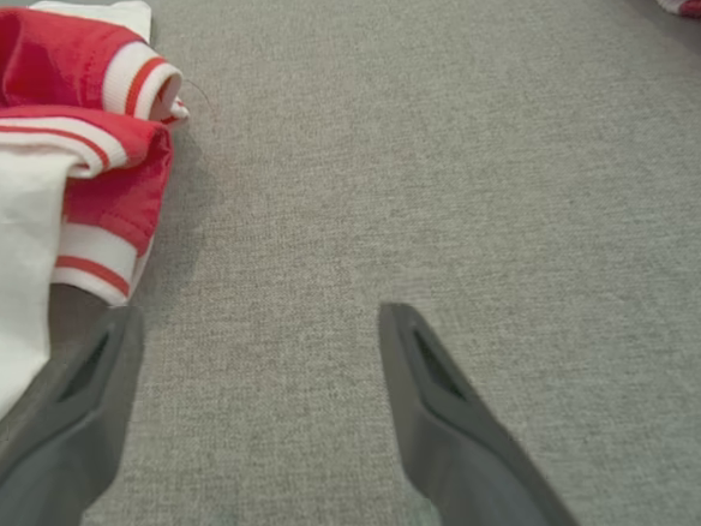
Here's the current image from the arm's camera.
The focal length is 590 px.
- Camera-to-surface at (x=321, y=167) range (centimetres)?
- 21.8 cm
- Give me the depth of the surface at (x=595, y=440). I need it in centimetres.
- 15.3 cm
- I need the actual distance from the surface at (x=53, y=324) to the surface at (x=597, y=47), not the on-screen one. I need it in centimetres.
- 23.9 cm
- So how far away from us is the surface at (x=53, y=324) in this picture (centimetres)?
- 17.2 cm
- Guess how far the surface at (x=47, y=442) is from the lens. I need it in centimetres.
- 7.1 cm
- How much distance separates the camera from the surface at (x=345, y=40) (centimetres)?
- 28.4 cm
